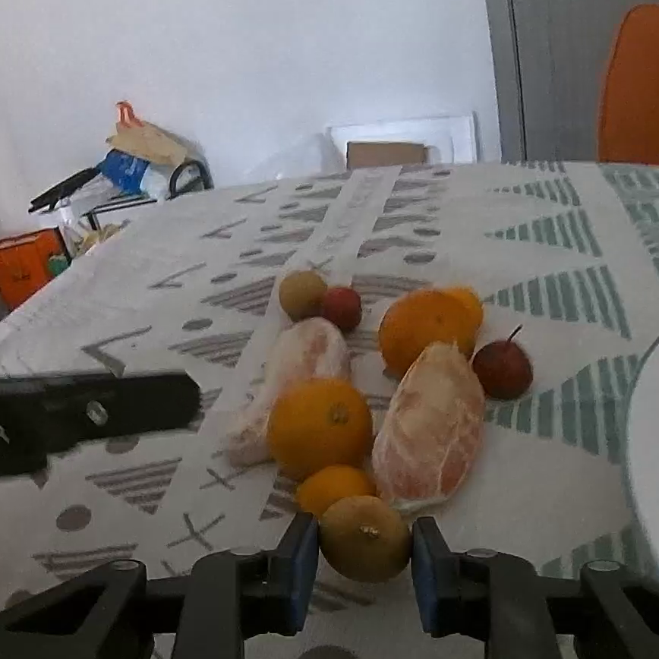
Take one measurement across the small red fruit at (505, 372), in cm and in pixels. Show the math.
Physical size: about 2.5 cm
Endpoints: (490, 343), (518, 397)
Size in pixels = sqrt((518 - 490)^2 + (397 - 343)^2) = 61 px
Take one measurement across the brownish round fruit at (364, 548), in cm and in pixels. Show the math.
Physical size: about 2.0 cm
Endpoints: (364, 495), (364, 582)
Size in pixels = 582 - 495 = 87 px
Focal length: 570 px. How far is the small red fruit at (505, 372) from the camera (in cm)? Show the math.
Distance from the camera = focal length * physical size / size in pixels = 570 * 2.5 / 61 = 23.4 cm
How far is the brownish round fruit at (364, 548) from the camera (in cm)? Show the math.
Distance from the camera = focal length * physical size / size in pixels = 570 * 2.0 / 87 = 13.1 cm
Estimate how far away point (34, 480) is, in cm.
23.8
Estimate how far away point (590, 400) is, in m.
0.219
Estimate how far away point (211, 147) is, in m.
1.781
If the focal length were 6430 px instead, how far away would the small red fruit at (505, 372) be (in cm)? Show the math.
Distance from the camera = focal length * physical size / size in pixels = 6430 * 2.5 / 61 = 263.5 cm
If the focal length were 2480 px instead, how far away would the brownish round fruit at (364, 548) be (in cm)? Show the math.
Distance from the camera = focal length * physical size / size in pixels = 2480 * 2.0 / 87 = 57.0 cm
